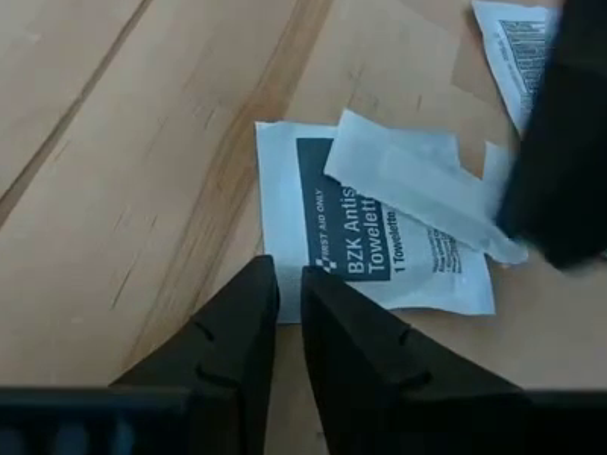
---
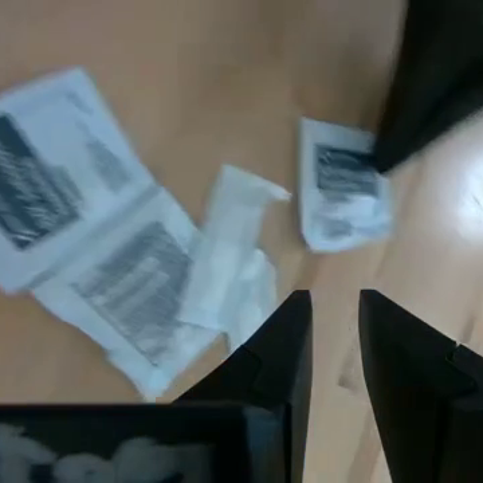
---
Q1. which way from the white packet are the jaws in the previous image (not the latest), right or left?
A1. left

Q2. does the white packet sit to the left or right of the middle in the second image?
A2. right

